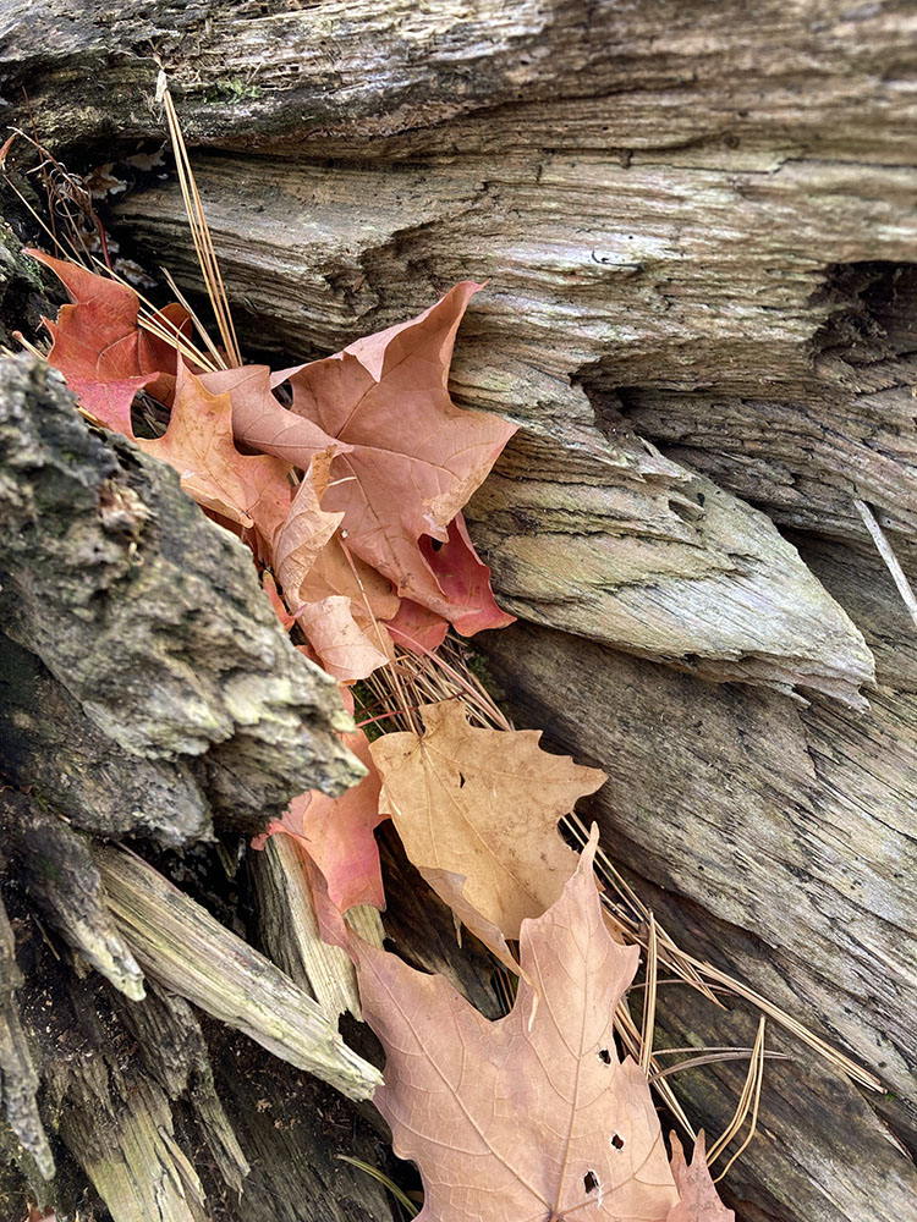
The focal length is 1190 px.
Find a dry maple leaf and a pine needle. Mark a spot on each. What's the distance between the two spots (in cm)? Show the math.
Dry maple leaf: pixel (400, 444), depth ≈ 36.3 cm
Pine needle: pixel (198, 229), depth ≈ 38.2 cm
Offset across the image ≈ 9.7 cm
Depth offset = 38.2 - 36.3 = 1.9 cm
Total distance = √(offset across the image² + depth offset²) = √(9.7² + 1.9²) = 9.9 cm
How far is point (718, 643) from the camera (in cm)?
35.8
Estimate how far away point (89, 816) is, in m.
0.31
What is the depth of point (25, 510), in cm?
27.2
